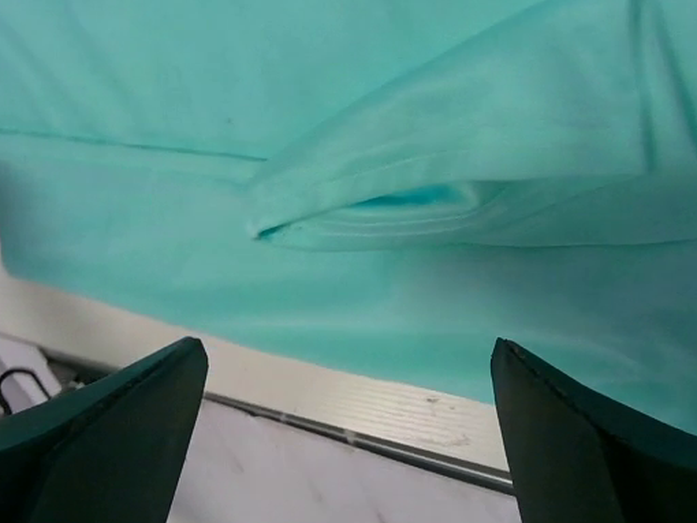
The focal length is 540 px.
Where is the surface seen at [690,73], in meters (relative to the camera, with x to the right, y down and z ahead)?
(0.096, -0.053, 0.148)

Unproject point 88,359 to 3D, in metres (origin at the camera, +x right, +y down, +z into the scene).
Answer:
(-0.285, 0.108, 0.589)

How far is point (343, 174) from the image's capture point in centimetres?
22.3

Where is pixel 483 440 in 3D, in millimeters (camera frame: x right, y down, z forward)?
(72, 96, 278)

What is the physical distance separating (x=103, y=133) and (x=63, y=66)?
4.1 cm

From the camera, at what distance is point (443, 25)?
18.2 cm

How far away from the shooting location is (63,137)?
1.195 feet

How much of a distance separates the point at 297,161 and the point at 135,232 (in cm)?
18.5

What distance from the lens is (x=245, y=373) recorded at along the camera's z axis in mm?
396

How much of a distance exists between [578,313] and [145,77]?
240 mm

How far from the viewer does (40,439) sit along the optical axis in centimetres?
7.7

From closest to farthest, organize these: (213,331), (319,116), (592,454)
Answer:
(592,454), (319,116), (213,331)

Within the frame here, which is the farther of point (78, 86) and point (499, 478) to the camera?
point (78, 86)

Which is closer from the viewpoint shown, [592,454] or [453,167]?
[592,454]

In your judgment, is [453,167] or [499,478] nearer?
[453,167]

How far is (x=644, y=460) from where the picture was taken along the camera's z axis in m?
0.065

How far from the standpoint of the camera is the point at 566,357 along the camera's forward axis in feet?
0.722

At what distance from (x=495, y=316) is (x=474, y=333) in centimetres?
1.6

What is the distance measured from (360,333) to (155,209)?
0.158 metres

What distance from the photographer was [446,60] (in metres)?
0.187

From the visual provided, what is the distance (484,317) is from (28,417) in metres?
0.186

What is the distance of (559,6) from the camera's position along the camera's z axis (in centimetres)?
15.8

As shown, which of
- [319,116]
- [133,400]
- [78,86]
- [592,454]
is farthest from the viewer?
[78,86]
